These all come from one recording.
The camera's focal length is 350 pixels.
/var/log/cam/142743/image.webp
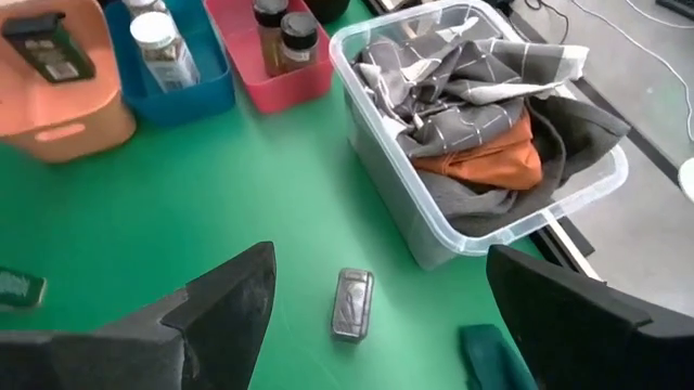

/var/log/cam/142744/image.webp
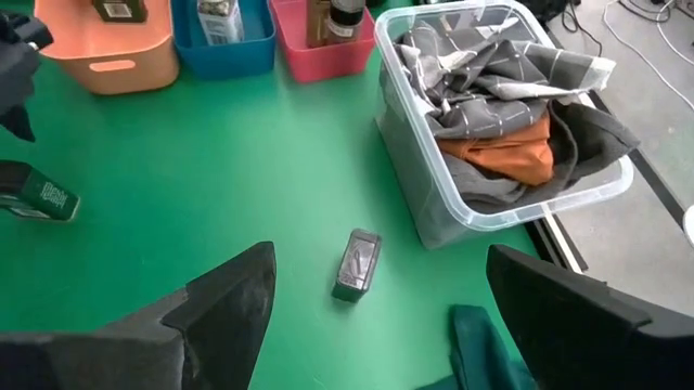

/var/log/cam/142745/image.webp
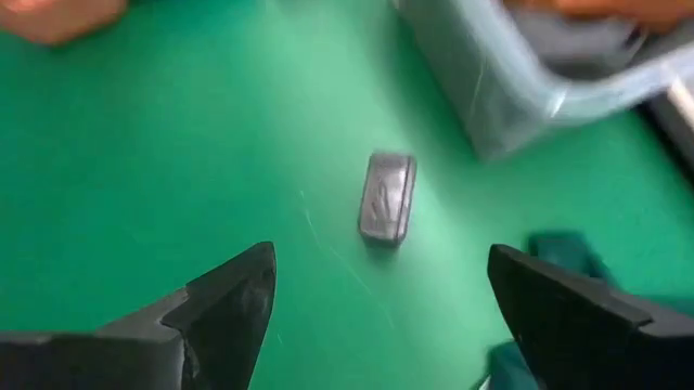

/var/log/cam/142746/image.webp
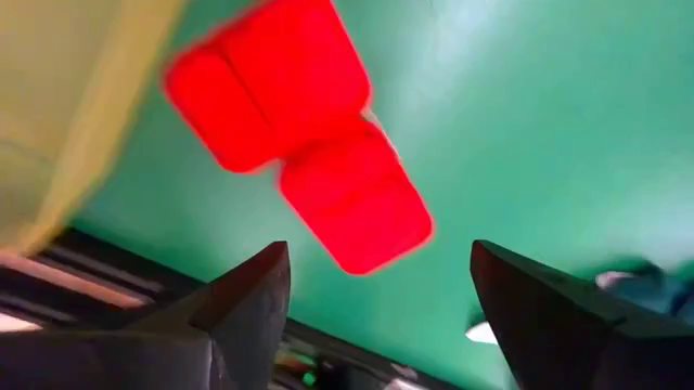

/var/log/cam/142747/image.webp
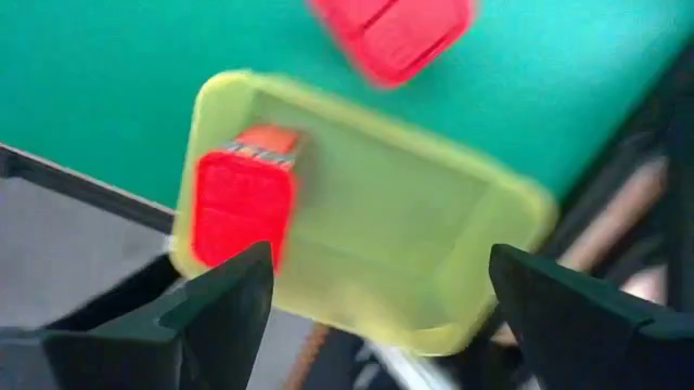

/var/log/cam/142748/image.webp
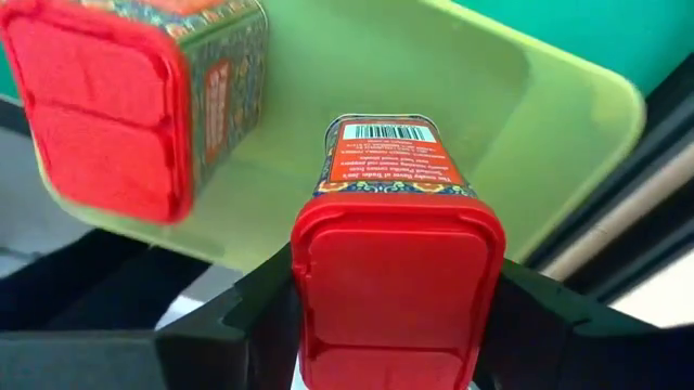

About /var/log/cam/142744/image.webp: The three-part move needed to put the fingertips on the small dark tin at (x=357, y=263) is 0 centimeters to the left, 12 centimeters down and 19 centimeters forward.
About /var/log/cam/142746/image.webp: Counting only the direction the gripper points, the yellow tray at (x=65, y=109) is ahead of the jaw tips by 10 centimeters.
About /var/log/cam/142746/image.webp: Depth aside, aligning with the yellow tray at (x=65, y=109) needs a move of 17 centimeters to the left and 3 centimeters up.
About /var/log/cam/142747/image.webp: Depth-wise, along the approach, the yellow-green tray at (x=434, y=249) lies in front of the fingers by 13 centimeters.
